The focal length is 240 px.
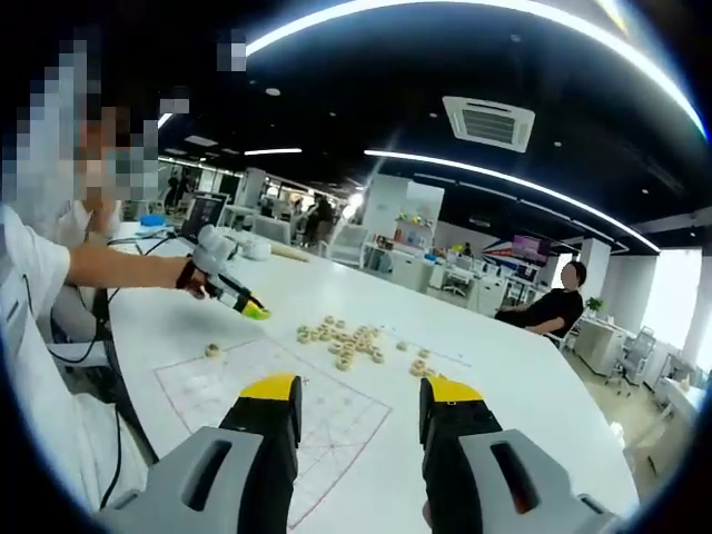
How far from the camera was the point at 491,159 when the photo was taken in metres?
2.978

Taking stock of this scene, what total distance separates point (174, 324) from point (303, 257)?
39.31 inches

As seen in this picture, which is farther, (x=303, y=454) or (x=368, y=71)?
(x=368, y=71)

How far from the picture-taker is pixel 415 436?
26.8cm

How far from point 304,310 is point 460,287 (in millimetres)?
5012

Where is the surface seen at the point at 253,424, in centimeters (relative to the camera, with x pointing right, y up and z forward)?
(-3.7, -5.4, 6.2)

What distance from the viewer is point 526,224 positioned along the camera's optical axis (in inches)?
184.00

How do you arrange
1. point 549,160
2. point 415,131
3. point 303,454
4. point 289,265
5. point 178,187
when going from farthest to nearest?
point 178,187, point 415,131, point 549,160, point 289,265, point 303,454

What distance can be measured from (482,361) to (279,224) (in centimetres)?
161.8

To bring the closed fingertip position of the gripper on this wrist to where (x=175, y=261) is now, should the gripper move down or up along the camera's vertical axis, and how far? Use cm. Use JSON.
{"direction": "up", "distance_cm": 7.0}

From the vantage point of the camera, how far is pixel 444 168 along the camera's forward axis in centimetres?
440.5

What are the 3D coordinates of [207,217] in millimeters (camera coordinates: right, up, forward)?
(-608, 207, 775)

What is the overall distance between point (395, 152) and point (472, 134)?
201.4cm

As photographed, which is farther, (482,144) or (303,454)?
(482,144)

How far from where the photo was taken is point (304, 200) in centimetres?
501.0

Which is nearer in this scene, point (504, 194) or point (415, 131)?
point (415, 131)

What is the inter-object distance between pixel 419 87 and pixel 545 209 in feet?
14.482

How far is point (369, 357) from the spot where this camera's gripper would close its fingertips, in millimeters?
368

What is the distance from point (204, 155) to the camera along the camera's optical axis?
4.474 meters

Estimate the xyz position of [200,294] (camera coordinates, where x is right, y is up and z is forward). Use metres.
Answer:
(-0.315, -0.049, 0.385)

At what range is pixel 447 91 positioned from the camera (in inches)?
68.51

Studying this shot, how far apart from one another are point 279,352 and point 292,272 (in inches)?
23.85

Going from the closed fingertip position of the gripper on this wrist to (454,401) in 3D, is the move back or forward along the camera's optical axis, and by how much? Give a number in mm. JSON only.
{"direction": "back", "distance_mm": 50}

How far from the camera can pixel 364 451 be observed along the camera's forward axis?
231 mm

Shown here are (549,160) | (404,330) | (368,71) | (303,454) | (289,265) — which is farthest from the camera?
(549,160)

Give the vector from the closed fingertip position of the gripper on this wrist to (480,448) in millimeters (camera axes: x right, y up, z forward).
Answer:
(23, 4, -82)

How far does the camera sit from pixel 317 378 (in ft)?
1.183
